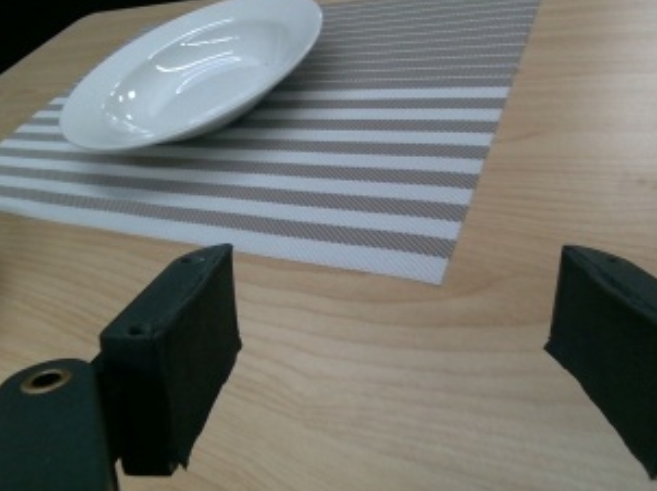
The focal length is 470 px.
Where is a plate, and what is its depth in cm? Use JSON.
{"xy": [199, 68], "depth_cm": 40.7}
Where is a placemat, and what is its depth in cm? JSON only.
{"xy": [329, 183], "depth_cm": 27.2}
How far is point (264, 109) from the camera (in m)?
0.349
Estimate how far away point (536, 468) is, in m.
0.151
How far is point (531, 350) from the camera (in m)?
0.176
